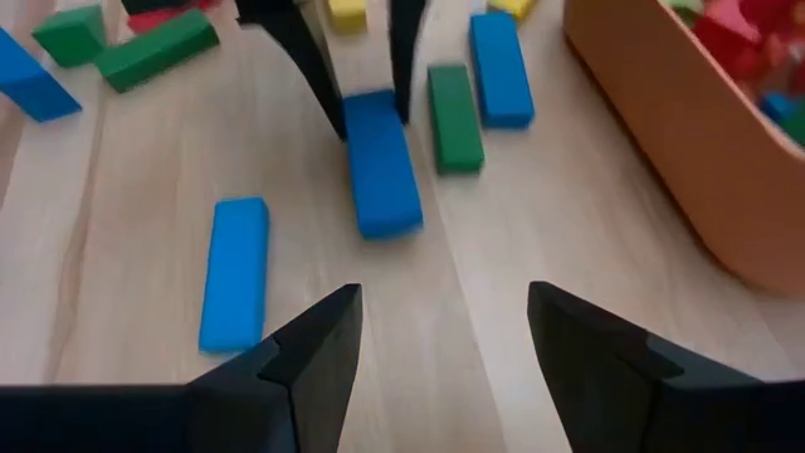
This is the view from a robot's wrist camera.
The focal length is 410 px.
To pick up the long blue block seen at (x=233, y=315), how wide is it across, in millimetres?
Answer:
About 26 mm.
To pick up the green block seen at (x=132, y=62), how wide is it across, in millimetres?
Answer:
About 25 mm.
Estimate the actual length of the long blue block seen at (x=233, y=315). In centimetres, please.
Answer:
Looks like 7.5 cm.
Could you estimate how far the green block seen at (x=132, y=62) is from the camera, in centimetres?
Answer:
25.2 cm.
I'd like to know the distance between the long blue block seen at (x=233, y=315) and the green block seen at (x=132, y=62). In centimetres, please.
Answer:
About 18.4 cm, straight-line.
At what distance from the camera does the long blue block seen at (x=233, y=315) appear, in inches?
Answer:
Its depth is about 7.2 in.
